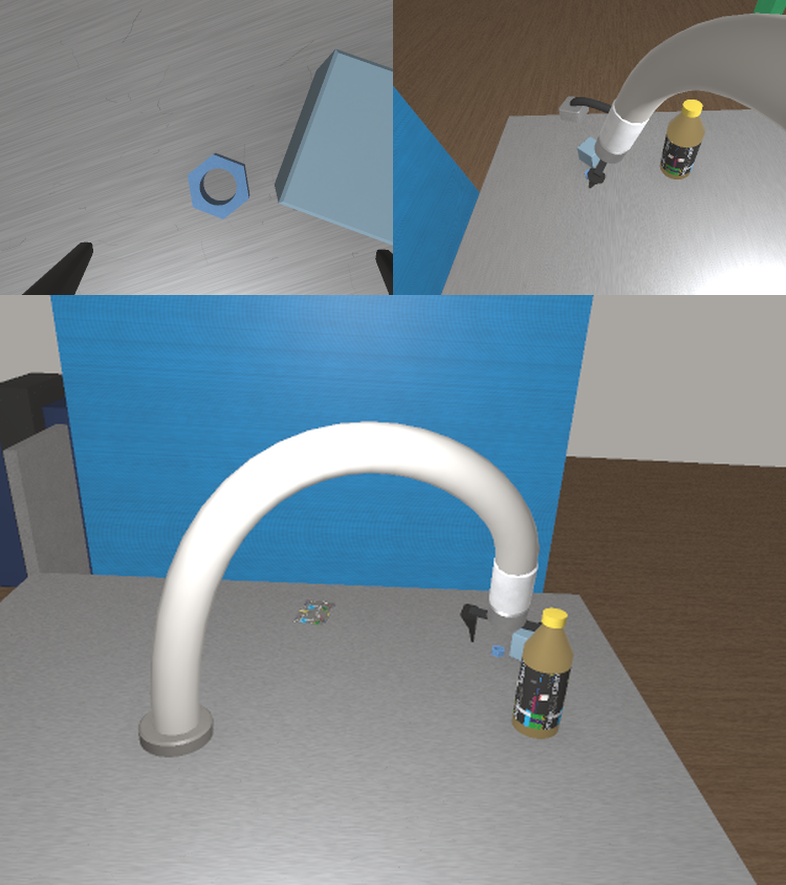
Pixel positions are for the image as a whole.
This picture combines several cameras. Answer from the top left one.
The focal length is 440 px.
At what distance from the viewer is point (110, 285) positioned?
0.540 feet

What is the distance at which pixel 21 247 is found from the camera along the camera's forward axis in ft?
0.555

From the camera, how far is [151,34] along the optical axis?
15.9cm

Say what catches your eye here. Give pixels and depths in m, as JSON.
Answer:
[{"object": "block", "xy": [381, 152], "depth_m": 0.108}, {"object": "nut", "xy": [205, 198], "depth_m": 0.150}]

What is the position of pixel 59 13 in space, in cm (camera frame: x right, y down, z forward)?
(-4.9, -4.8, 16.4)

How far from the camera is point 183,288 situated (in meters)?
0.161

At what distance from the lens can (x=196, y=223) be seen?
159 millimetres

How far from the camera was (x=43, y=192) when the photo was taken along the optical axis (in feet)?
0.548

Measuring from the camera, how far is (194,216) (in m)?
0.159

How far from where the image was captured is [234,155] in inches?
6.14

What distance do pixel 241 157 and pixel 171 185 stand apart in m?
0.027

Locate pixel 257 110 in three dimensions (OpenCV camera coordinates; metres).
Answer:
(0.022, -0.013, 0.154)
